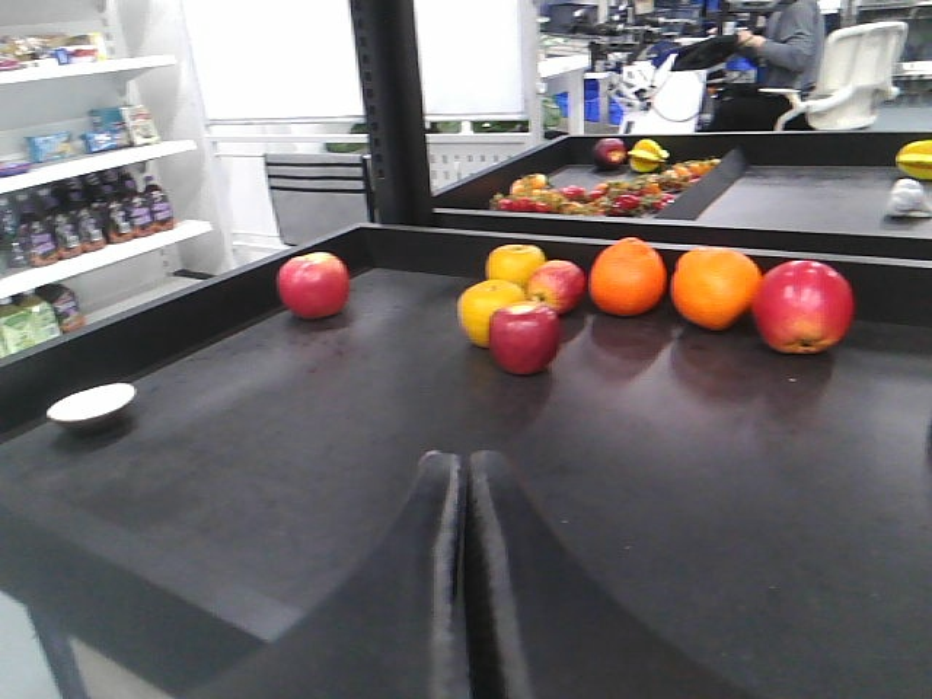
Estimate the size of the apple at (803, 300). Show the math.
Actual size ≈ 9.6 cm
Opposite edges: (803, 261), (803, 353)
Apparent size = 353 − 261 = 92 px
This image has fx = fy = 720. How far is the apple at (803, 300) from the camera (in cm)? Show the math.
Depth = focal length × actual size ÷ apparent size = 720 × 9.6 ÷ 92 = 75.1 cm
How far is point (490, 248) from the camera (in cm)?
107.0
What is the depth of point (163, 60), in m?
2.941
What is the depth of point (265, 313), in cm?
101.4
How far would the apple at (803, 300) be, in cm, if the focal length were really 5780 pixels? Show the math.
Depth = focal length × actual size ÷ apparent size = 5780 × 9.6 ÷ 92 = 603.1 cm
